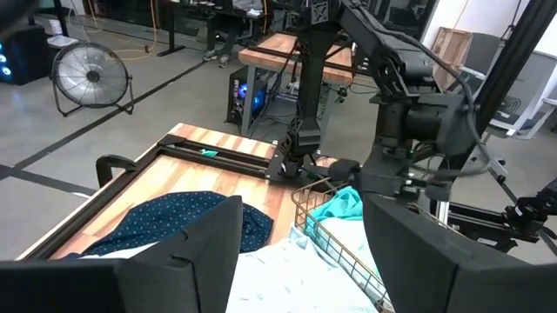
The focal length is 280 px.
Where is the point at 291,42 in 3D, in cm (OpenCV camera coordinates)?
(9.5, -104.3, 250.0)

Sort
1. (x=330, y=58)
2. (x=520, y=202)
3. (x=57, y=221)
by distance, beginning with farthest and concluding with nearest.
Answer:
(x=330, y=58) > (x=57, y=221) > (x=520, y=202)

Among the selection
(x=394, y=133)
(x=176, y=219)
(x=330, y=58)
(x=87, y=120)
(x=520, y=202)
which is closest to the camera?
(x=394, y=133)

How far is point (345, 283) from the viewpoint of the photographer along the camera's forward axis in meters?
0.46

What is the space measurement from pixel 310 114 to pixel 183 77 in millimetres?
3592

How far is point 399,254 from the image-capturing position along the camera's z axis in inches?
3.19

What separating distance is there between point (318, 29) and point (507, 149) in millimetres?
3853

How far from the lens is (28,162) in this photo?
196.6cm

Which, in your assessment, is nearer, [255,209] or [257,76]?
[255,209]

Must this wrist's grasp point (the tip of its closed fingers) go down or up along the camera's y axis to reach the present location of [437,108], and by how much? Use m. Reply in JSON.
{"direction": "up", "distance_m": 0.094}

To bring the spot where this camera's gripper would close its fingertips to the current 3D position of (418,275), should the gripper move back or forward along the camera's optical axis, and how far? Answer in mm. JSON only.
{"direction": "back", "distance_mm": 37}

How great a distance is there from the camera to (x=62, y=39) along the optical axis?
3535 millimetres

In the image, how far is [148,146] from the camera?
2.34 metres

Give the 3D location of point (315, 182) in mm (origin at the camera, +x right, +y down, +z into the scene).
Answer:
(93, 60, 748)

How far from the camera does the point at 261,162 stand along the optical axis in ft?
2.66

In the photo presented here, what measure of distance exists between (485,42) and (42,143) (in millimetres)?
4369

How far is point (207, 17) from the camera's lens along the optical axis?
4.61 meters

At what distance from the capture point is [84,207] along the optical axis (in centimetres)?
56.8

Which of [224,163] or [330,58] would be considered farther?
[330,58]

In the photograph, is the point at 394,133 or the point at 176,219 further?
the point at 176,219

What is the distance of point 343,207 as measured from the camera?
1.806 feet

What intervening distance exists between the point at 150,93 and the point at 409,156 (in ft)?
11.04

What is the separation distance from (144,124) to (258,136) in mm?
1083

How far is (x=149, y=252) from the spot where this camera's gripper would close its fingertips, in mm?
61

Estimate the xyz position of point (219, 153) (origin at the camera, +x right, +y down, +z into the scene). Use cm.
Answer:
(-17.6, -1.7, 81.7)

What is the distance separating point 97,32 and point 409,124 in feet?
19.11

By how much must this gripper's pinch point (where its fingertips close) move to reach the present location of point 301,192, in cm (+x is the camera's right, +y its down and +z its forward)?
(4.5, 6.7, 62.5)
